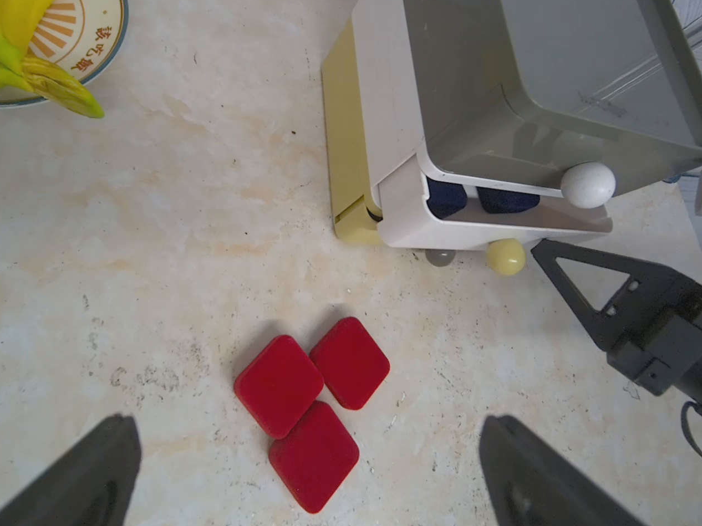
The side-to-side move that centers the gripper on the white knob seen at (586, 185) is 18 centimeters right.
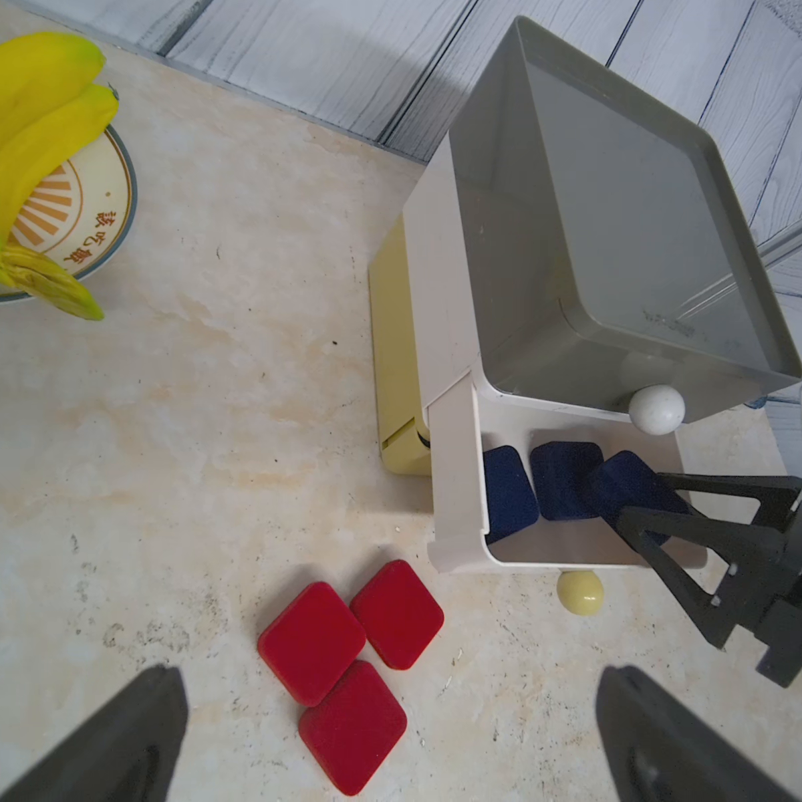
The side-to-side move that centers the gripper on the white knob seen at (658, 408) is 16 centimeters right.
